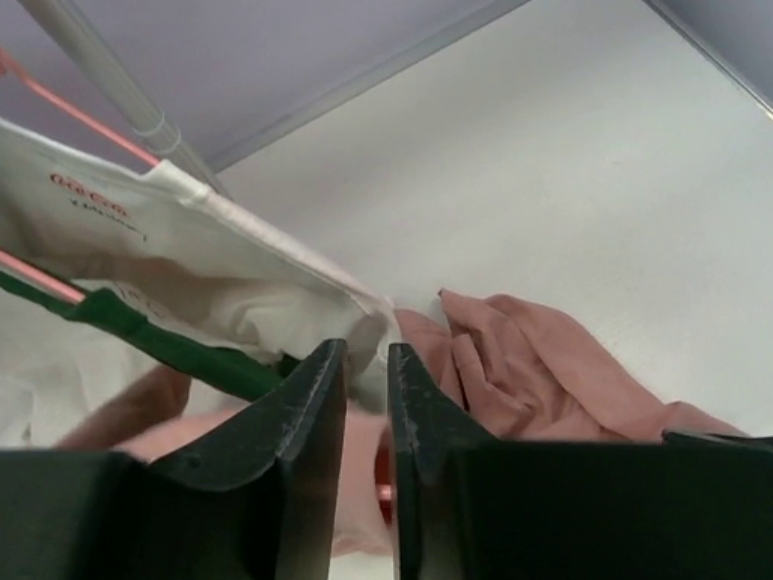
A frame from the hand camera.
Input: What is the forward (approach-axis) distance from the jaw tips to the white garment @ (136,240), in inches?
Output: Roughly 8.6 inches ahead of the tips.
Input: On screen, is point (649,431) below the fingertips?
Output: Yes.
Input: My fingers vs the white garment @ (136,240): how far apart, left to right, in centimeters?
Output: Around 18.0 centimeters to the left.
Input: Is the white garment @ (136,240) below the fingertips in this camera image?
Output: No.
